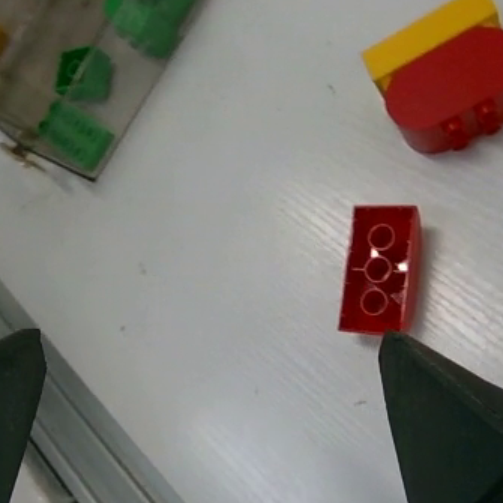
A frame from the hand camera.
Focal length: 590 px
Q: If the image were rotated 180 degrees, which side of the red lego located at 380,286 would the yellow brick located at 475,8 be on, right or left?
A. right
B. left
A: B
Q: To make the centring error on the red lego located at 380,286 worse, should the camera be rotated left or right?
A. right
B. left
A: B
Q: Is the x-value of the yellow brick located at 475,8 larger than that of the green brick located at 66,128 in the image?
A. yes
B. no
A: A
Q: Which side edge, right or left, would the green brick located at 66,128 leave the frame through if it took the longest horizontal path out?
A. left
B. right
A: B
